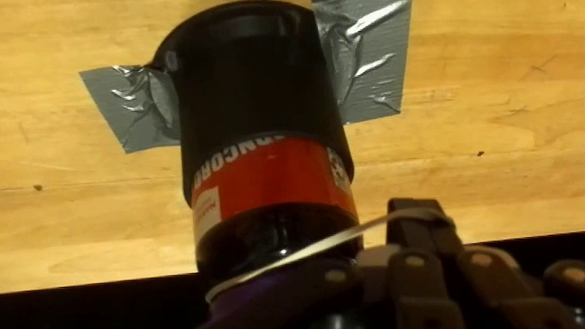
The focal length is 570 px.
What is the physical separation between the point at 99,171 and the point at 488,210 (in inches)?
11.90

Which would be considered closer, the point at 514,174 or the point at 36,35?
the point at 36,35

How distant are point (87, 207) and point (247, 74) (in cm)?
18.9

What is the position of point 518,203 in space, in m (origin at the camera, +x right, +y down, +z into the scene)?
(0.187, 0.032, 0.463)

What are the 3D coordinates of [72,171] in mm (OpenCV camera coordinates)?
(-132, 4, 348)

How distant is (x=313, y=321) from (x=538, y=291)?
0.159 ft

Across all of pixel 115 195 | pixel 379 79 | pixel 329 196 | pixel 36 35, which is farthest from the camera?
pixel 115 195

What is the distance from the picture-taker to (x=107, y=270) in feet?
1.50

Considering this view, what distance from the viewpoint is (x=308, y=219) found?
0.22m

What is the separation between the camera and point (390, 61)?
1.001 ft

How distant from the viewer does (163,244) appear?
0.44 m

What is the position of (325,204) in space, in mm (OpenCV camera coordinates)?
(13, 16, 227)

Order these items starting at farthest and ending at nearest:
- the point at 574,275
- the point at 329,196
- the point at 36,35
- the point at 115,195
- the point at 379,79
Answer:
the point at 115,195 > the point at 379,79 > the point at 36,35 > the point at 329,196 > the point at 574,275

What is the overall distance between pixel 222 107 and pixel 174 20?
0.170 ft

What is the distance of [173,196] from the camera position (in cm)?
38.6

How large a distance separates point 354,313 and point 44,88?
8.96 inches

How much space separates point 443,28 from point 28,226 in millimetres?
296

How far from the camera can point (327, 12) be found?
0.881 ft

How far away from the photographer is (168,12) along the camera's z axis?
0.851 feet

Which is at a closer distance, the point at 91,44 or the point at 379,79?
the point at 91,44

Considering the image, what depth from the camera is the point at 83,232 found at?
407 millimetres

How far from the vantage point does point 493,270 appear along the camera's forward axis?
122 mm

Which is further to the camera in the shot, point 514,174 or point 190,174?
point 514,174
